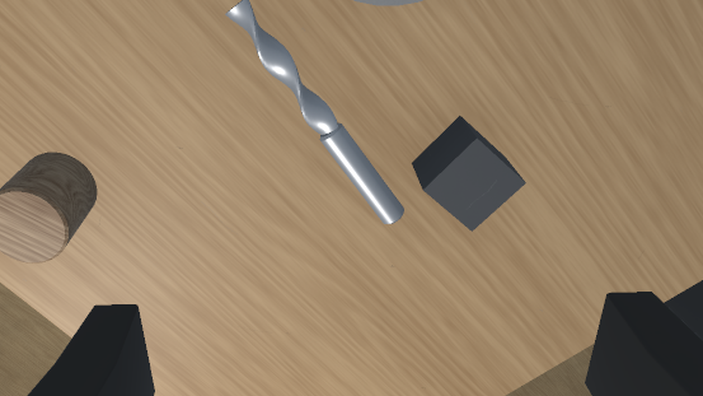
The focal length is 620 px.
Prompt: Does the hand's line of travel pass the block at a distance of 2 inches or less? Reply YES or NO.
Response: NO

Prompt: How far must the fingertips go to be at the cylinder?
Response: 7.6 inches

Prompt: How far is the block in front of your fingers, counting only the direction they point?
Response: 6.0 inches

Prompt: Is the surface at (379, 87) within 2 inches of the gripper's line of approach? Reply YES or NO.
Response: YES

